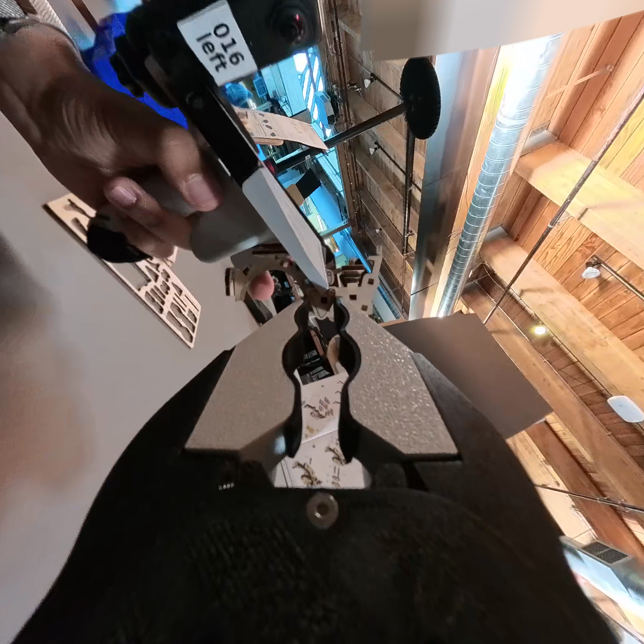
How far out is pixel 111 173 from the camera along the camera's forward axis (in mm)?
160

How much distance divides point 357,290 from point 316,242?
0.117ft

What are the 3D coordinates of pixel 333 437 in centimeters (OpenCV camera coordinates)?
(1.9, 18.3, 42.8)

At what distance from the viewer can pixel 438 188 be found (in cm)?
301.5

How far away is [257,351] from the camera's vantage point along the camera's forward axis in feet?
0.310

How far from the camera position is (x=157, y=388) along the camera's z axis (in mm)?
227

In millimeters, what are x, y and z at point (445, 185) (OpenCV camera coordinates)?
(1364, -1502, 2996)

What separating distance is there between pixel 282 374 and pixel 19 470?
13.8 centimetres

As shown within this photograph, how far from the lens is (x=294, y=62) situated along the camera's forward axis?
196.73 inches

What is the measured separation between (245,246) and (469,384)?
571 mm

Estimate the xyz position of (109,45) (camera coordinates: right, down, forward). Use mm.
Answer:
(-266, -347, 344)

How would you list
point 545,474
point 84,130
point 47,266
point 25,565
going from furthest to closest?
point 545,474, point 47,266, point 84,130, point 25,565

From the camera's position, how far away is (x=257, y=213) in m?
0.139

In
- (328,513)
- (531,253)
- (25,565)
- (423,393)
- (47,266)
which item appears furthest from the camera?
(531,253)

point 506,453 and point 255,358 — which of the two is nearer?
point 506,453

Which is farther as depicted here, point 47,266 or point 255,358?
point 47,266

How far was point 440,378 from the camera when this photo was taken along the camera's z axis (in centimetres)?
8.4

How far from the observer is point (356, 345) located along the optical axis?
9.8 cm

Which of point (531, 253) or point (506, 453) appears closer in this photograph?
point (506, 453)

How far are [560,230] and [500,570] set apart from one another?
12.702 feet

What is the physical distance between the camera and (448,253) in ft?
12.986

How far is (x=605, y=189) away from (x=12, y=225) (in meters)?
3.296

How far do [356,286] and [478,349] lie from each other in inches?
24.03
